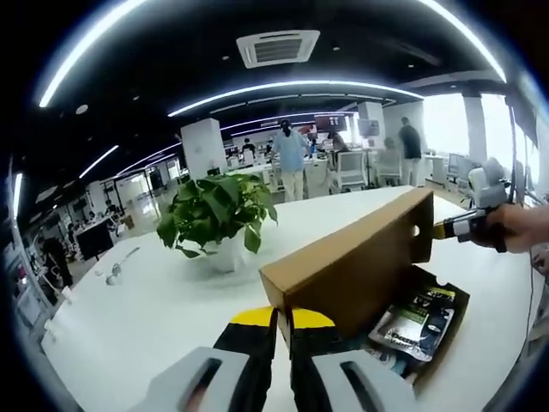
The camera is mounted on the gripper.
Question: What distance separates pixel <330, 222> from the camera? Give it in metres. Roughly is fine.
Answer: 0.74 metres, roughly.

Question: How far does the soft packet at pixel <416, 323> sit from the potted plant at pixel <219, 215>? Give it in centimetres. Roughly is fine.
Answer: Best guess: 44 centimetres.

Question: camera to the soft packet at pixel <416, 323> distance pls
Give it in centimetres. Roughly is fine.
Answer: Around 20 centimetres.

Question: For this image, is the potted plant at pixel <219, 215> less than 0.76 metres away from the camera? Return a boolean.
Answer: True

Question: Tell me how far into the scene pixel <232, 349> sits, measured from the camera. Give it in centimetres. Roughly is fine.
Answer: 6 centimetres or so.

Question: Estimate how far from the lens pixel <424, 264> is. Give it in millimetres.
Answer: Its depth is about 390 millimetres.

